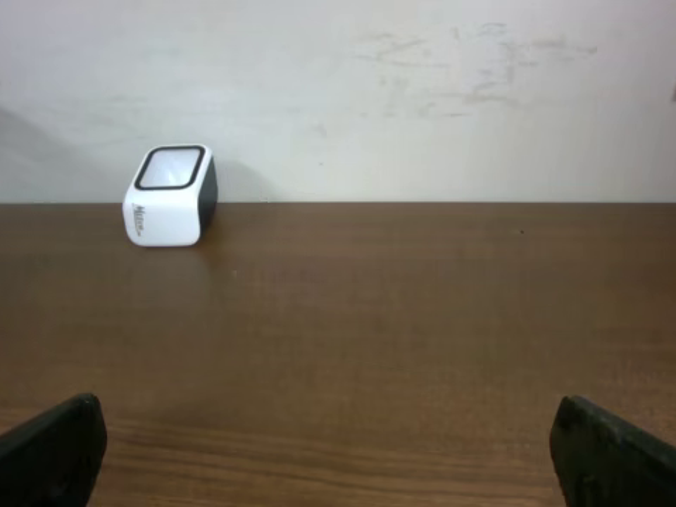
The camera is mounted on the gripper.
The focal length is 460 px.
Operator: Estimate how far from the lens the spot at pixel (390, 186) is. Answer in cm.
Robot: I'd say 62.8 centimeters.
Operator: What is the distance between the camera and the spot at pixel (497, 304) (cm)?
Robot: Roughly 41.5 centimeters.
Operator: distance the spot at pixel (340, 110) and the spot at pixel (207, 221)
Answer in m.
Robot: Approximately 0.219 meters.
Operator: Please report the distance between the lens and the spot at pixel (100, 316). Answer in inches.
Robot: That's 16.6 inches.
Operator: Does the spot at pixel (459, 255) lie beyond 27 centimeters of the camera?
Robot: yes
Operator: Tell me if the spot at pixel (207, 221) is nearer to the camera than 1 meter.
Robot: yes
